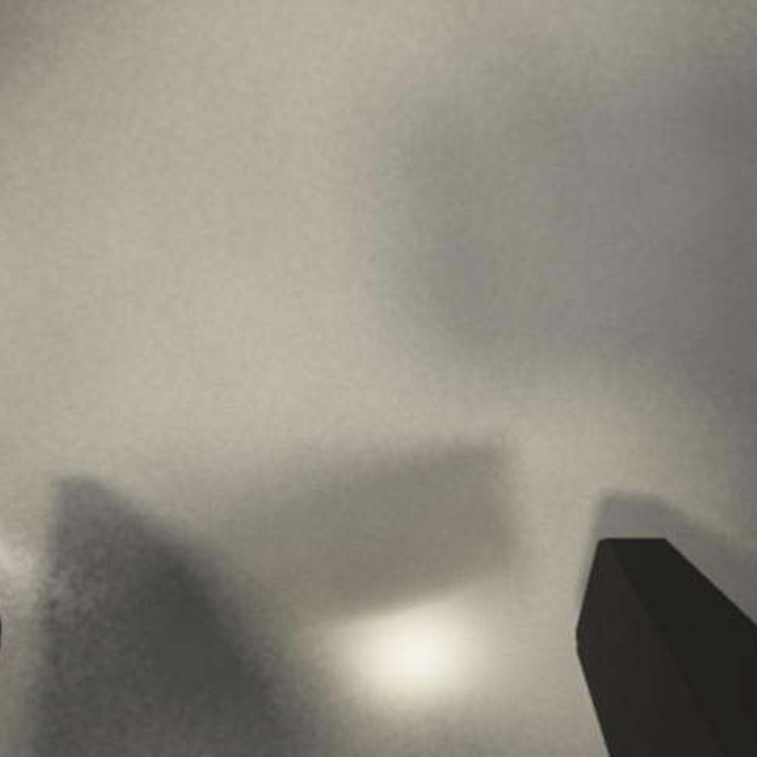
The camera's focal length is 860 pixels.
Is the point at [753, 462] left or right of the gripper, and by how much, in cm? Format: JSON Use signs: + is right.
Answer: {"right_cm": 4.9}
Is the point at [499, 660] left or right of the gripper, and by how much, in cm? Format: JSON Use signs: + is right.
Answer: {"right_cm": 2.6}
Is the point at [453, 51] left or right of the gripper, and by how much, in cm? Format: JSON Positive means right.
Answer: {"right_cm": 1.5}
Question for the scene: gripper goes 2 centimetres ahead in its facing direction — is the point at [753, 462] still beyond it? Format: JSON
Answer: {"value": false}
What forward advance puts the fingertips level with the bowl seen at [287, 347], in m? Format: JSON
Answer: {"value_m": 0.019}
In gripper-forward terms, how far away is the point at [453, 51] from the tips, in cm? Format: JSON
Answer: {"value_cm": 2.0}
